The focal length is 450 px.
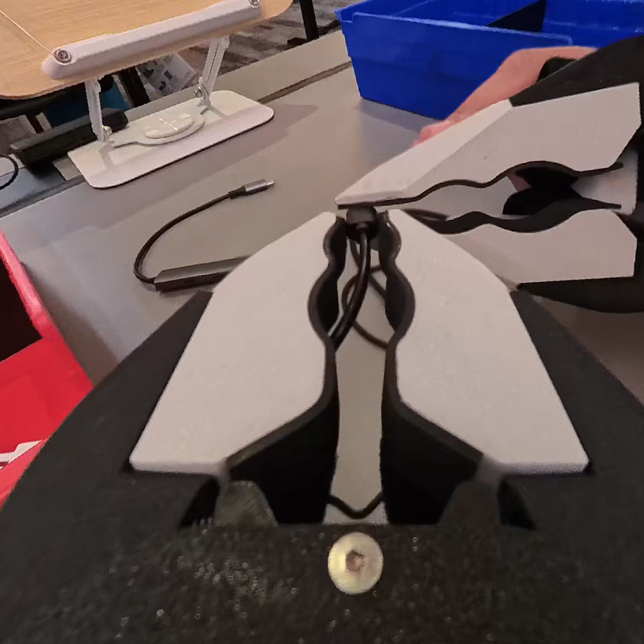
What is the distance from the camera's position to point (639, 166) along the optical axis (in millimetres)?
142

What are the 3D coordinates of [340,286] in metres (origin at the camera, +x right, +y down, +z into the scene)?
(0.015, -0.028, 0.309)

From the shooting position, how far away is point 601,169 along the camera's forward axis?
0.132 m

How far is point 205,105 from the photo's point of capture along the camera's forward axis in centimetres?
57.7

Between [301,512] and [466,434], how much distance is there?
16.6cm

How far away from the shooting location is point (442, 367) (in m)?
0.078

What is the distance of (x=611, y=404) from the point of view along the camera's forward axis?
7.0cm

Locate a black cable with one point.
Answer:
[358,290]

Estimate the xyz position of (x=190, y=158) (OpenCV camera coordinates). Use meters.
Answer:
(-0.144, -0.186, 0.491)

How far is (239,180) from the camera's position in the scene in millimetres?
438

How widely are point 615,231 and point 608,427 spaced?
103 mm

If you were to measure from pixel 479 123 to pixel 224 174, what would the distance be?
366 mm

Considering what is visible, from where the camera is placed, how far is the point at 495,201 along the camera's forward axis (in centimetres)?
33.2

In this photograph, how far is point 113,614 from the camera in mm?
53
